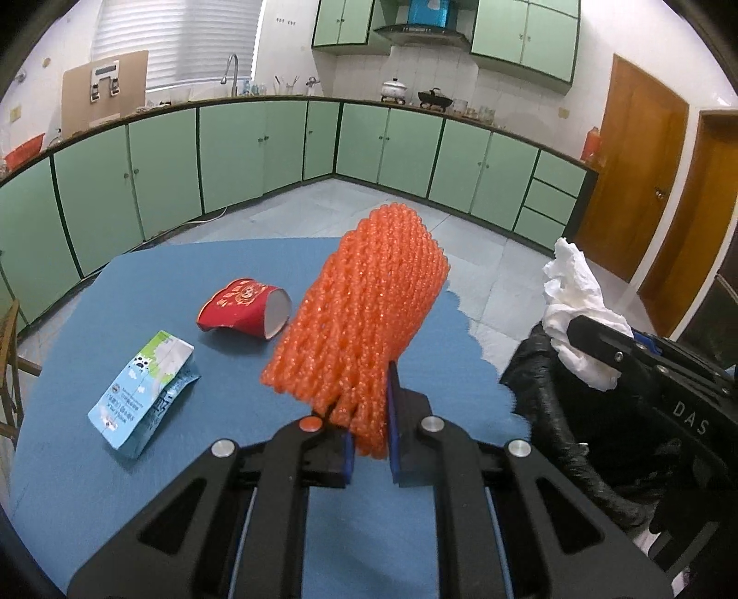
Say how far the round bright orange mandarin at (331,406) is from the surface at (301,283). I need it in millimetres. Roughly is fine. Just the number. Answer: Not in the image
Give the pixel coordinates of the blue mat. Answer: (230,267)
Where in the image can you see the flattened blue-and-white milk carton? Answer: (142,392)
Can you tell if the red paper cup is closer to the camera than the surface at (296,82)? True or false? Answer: True
